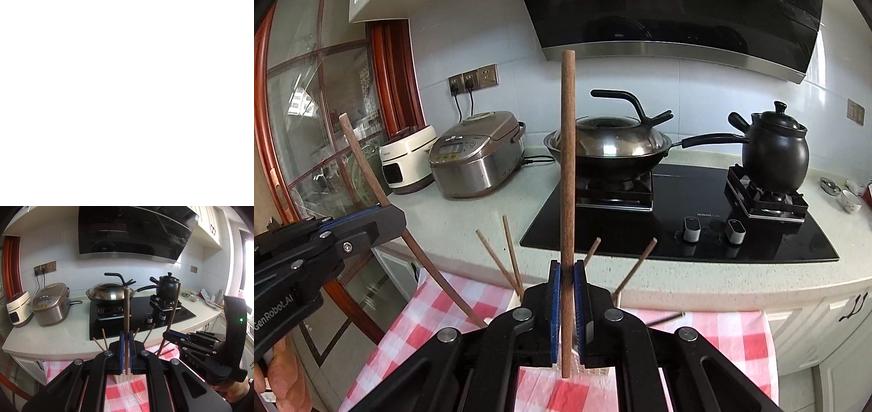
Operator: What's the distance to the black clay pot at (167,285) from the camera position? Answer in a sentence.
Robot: That's 67.3 centimetres.
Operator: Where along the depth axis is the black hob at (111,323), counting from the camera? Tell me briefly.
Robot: 56.3 centimetres from the camera.
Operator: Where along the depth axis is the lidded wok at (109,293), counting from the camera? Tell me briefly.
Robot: 51.4 centimetres from the camera.
